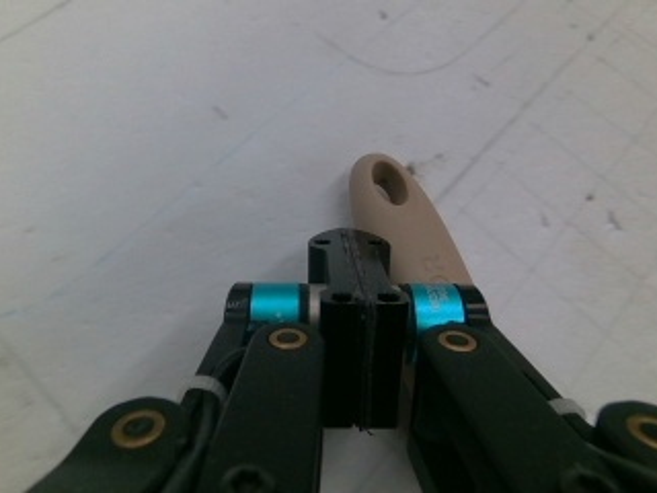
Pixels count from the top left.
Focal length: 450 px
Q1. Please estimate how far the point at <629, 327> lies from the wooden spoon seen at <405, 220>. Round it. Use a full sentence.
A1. The point at <629, 327> and the wooden spoon seen at <405, 220> sit about 0.07 m from each other.

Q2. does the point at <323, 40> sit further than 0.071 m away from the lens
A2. Yes.

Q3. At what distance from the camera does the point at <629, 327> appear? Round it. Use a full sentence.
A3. The distance between the lens and the point at <629, 327> is 0.12 m.

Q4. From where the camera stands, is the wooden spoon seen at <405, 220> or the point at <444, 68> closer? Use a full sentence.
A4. Looking at the wooden spoon seen at <405, 220> and the point at <444, 68>, the camera sits closer to the wooden spoon seen at <405, 220>.

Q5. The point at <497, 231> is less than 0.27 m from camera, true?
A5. Yes.

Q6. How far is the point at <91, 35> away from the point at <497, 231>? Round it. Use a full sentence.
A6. Between the point at <91, 35> and the point at <497, 231>, the distance is 0.13 m.

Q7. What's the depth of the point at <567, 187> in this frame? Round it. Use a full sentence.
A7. The image puts the point at <567, 187> at a depth of 0.13 m.

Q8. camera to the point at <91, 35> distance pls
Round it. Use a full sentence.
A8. Judging by eye, the point at <91, 35> is 0.13 m from the camera.

